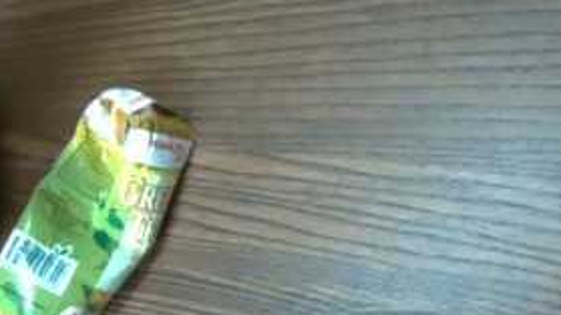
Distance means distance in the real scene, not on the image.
The distance of point [328, 201] from point [350, 171] is about 2.0 cm.
Measured from the camera, point [350, 171] is 34.2 cm away.
In this image, the depth of point [194, 97] is roughly 37.9 cm.
